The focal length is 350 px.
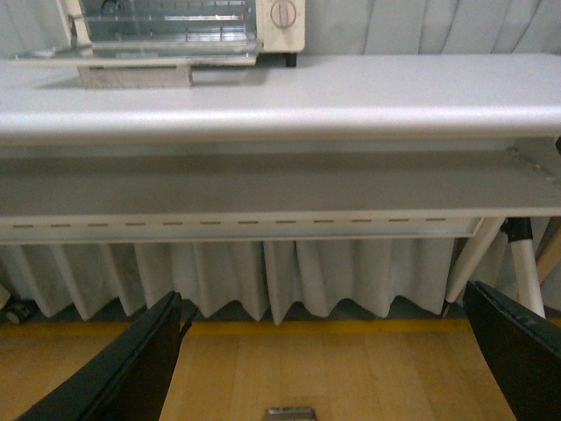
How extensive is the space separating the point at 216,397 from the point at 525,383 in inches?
33.82

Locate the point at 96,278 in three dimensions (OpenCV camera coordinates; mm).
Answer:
(-503, 174, 947)

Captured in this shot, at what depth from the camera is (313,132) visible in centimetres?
34.7

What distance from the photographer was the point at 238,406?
803 millimetres

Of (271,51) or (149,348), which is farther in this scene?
(271,51)

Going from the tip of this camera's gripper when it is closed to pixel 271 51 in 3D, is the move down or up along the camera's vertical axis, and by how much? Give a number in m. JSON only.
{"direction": "up", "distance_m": 0.298}

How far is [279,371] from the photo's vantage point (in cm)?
85.1

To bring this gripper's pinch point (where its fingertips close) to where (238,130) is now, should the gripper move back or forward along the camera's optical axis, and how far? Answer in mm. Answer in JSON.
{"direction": "forward", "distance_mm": 243}

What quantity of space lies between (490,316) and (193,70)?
1.804 ft

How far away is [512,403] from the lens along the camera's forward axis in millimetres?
83

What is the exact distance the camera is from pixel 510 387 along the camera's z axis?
0.08 meters

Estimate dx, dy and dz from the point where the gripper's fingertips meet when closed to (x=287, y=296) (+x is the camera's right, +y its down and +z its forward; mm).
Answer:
(11, 194, 820)

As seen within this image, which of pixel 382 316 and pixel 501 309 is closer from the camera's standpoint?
pixel 501 309

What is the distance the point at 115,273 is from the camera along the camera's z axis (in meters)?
0.90

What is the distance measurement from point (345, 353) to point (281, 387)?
179 millimetres

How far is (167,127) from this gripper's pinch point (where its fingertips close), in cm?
28.8

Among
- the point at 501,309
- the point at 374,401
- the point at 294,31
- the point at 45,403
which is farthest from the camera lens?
the point at 374,401

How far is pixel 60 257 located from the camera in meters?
0.87

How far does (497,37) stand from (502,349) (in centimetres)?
77.5

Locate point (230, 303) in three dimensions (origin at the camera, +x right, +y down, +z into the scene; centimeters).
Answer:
(-14.0, 24.6, 96.0)

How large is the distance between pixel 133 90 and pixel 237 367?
686mm

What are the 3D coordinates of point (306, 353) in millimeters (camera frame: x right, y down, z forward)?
(64, 348, 875)

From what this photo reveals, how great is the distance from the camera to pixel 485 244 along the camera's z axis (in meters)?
0.78

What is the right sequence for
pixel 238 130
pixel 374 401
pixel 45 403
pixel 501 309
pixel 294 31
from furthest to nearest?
pixel 374 401, pixel 294 31, pixel 238 130, pixel 501 309, pixel 45 403

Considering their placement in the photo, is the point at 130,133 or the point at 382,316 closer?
the point at 130,133

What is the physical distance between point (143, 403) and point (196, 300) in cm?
90.9

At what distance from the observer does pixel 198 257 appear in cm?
86.1
